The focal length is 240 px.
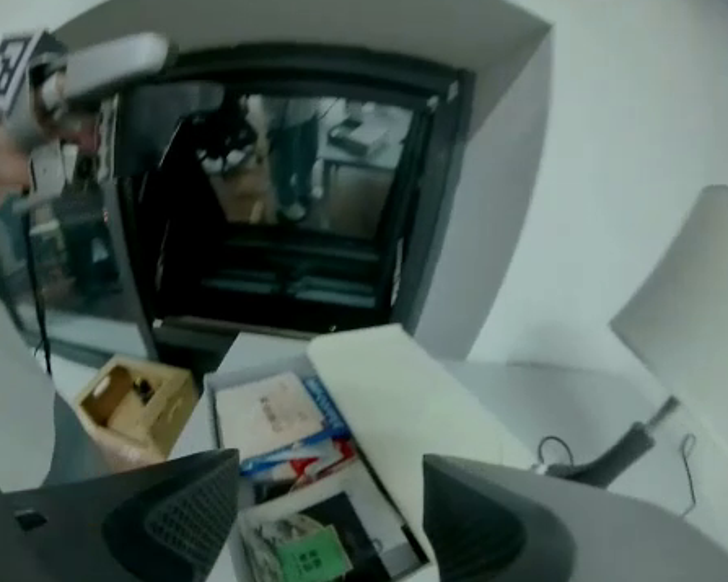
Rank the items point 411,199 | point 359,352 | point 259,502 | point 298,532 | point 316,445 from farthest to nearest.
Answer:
point 411,199 → point 359,352 → point 316,445 → point 259,502 → point 298,532

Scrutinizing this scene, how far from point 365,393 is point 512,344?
0.354m

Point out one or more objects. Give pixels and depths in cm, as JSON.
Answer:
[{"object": "green-labelled packet", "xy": [303, 558], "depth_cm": 11.0}, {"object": "cream packet", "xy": [272, 408], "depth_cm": 20.6}]

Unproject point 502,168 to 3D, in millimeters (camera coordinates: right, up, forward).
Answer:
(252, 225, 416)

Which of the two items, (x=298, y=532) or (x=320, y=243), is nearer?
(x=298, y=532)

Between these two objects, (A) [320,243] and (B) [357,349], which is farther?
(A) [320,243]

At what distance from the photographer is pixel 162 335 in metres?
0.710

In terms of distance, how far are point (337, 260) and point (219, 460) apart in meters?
1.211

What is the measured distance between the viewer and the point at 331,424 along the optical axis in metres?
0.213

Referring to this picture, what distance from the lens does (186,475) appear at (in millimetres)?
45

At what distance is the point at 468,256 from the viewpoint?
0.513 metres

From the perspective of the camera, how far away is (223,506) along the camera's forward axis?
2.21 inches

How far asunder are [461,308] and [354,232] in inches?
33.26

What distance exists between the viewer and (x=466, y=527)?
0.050m

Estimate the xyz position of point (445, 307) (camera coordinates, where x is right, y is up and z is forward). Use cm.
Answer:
(19.3, -3.5, 57.8)

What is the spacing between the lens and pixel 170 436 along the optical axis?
0.594m

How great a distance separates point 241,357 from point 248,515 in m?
0.231

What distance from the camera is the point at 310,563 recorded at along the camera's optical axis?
10.8cm
